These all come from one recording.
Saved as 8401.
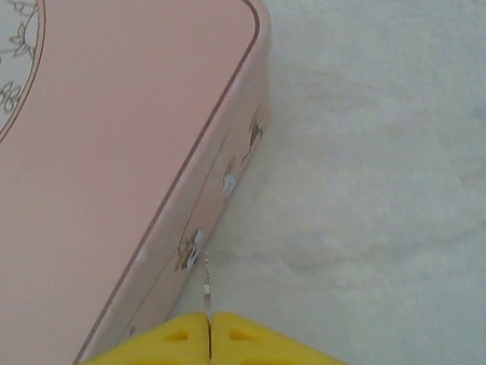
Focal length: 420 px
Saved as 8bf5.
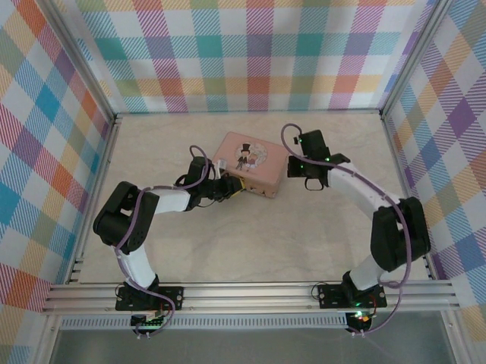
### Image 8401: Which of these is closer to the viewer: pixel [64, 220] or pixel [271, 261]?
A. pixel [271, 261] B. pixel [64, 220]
B.

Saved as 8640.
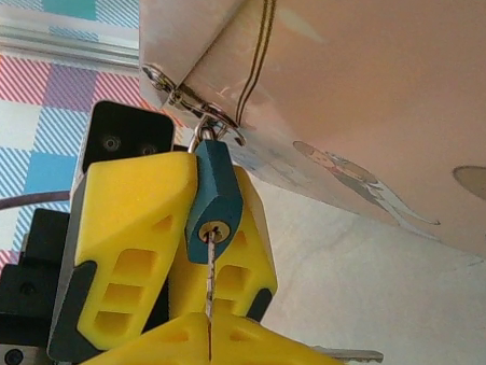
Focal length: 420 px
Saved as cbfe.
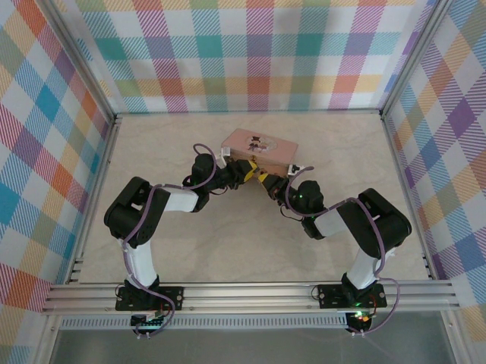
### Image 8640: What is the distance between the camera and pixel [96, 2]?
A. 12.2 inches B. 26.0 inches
B.

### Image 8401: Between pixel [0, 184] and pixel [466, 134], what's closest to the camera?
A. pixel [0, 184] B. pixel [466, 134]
A.

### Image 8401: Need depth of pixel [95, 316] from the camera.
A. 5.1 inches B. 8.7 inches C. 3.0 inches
A.

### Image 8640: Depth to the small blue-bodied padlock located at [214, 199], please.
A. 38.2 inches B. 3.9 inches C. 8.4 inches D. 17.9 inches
B.

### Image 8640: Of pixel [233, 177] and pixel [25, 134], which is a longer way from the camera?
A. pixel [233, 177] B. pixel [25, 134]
B.

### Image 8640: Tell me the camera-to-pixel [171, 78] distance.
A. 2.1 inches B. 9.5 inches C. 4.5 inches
C.

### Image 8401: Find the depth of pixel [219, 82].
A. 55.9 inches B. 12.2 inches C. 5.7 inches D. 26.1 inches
C.

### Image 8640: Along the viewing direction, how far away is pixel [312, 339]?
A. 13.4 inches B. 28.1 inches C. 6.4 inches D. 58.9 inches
A.

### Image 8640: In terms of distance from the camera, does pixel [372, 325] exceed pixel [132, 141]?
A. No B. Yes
B.

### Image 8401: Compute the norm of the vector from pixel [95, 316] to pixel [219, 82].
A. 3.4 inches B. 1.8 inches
A.

